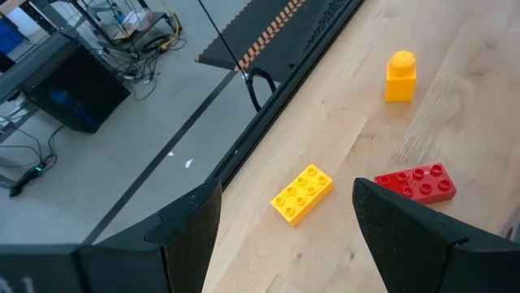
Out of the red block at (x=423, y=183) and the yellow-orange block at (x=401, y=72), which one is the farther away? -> The yellow-orange block is further away.
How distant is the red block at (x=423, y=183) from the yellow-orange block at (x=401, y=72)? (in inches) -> About 5.0 in, straight-line.
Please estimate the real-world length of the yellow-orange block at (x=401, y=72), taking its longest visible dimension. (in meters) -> It's 0.060 m long.
